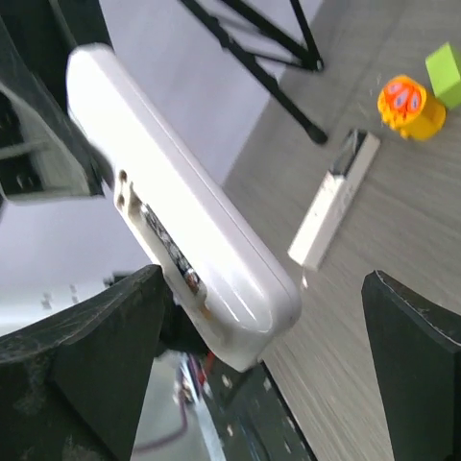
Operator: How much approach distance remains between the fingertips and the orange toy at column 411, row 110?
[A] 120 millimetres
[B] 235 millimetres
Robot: B
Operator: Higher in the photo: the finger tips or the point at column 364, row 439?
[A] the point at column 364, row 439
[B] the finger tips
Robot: B
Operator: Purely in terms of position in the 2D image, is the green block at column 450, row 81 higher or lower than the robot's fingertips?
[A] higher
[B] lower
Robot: A
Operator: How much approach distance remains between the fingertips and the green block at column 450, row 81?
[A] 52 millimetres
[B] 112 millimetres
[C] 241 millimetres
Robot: C
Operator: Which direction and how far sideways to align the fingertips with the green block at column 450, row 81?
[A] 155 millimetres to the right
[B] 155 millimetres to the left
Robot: A
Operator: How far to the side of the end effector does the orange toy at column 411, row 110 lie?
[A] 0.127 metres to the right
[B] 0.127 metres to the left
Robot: A
